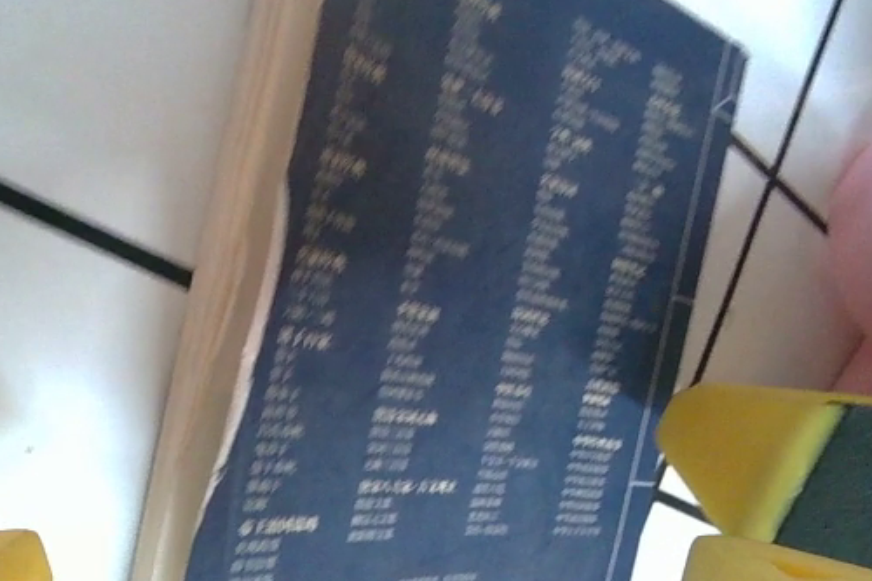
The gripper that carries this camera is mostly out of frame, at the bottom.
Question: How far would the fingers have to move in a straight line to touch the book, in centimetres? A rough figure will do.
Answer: The gap is 6 cm.

